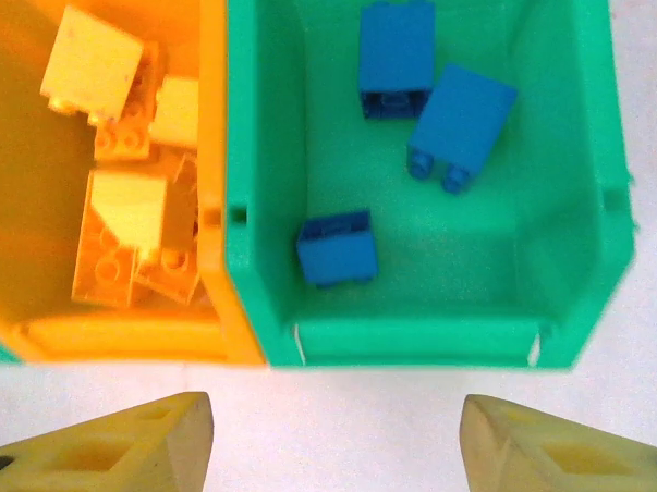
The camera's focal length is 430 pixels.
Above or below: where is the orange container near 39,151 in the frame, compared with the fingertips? The orange container near 39,151 appears above the fingertips in the frame.
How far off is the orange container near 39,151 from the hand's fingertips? The straight-line distance between the gripper tips and the orange container is 195 mm.
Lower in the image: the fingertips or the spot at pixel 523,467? In the image, the spot at pixel 523,467 appears lower than the fingertips.
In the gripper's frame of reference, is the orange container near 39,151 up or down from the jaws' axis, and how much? The TCP, moving up or down in the tool frame to center on the orange container near 39,151, needs to go 28 mm up.
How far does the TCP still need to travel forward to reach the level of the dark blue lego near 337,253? The remaining forward travel before the fingers are even with the dark blue lego near 337,253 is 88 mm.
